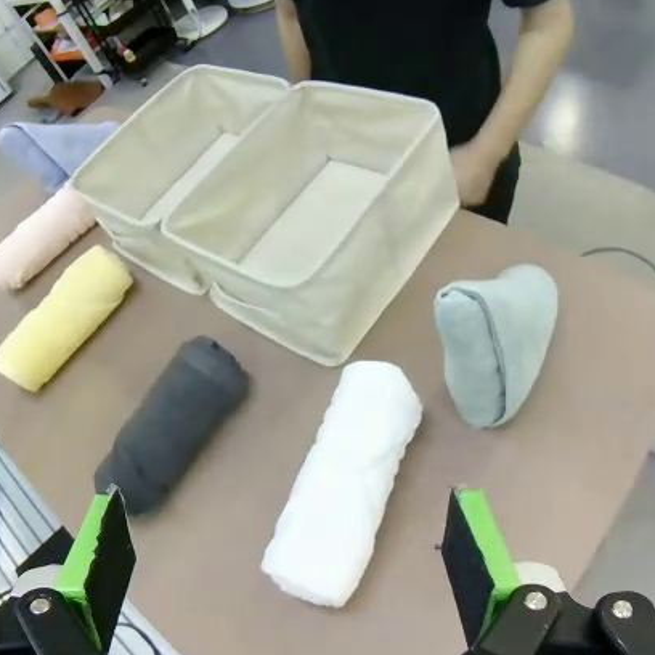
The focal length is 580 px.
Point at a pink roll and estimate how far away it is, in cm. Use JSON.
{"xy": [61, 220], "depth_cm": 87.4}
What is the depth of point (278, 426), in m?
0.619
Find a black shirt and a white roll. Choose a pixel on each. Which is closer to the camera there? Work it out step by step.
Black shirt: pixel (394, 20), depth ≈ 67.4 cm
White roll: pixel (318, 551), depth ≈ 46.2 cm
Compare the depths: 46.2 < 67.4
Closer to the camera: white roll
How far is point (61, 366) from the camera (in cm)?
78.1
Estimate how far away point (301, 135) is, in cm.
73.5
